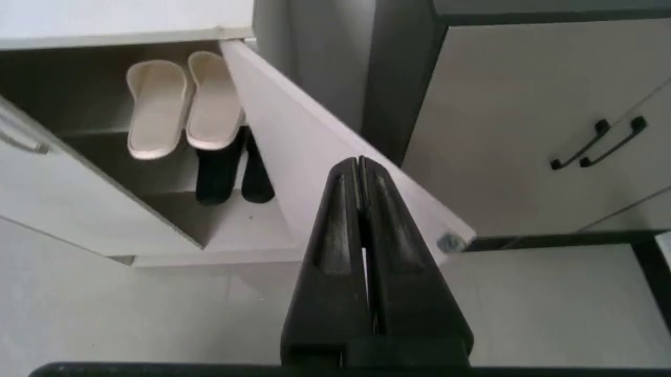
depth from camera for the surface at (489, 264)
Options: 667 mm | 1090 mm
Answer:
1090 mm
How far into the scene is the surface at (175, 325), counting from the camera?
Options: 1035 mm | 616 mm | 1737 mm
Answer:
1035 mm
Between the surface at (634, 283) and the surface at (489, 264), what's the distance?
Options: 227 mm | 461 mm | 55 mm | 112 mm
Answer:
461 mm
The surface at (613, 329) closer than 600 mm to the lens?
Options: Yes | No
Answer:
No
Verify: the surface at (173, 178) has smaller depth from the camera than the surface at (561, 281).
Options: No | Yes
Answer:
Yes
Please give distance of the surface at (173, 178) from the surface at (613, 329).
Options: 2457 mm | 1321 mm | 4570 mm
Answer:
1321 mm
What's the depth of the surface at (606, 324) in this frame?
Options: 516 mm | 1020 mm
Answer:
1020 mm
